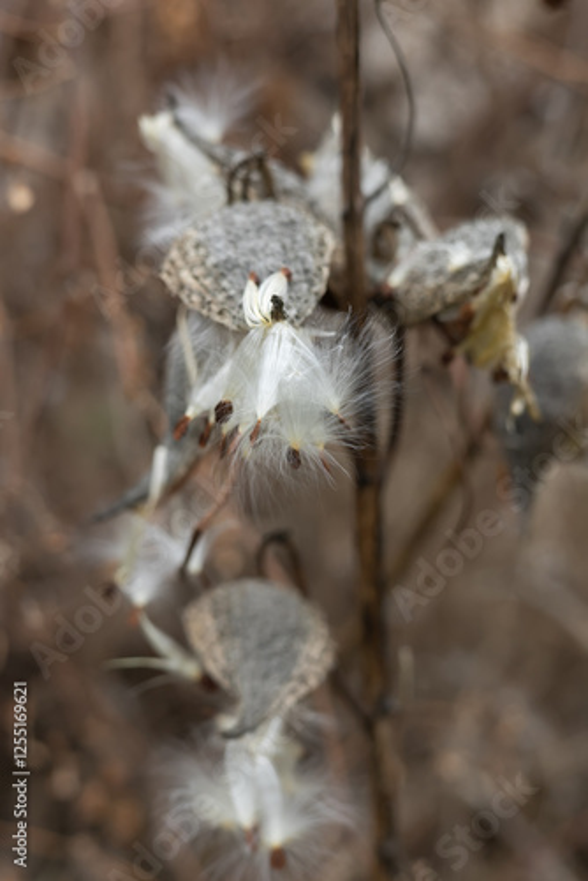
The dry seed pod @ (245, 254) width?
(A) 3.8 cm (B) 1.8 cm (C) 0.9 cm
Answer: A
